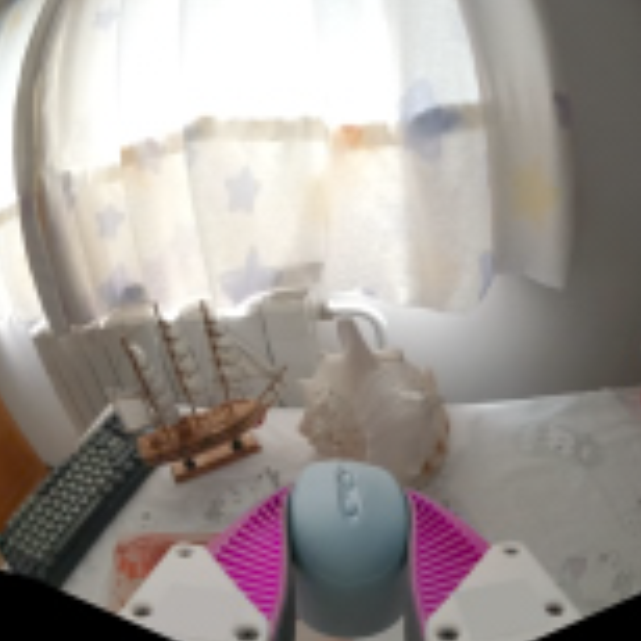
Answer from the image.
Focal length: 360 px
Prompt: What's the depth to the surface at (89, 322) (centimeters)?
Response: The surface at (89, 322) sits about 68.3 cm away.

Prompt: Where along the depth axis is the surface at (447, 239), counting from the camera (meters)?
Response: Somewhere near 0.508 m.

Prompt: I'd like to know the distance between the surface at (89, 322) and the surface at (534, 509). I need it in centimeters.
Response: Straight line: 86.2 cm.

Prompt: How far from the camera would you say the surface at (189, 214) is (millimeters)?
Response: It's 641 mm away.

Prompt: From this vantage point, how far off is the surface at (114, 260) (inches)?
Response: 29.0 in.

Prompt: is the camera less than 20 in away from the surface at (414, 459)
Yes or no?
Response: Yes.

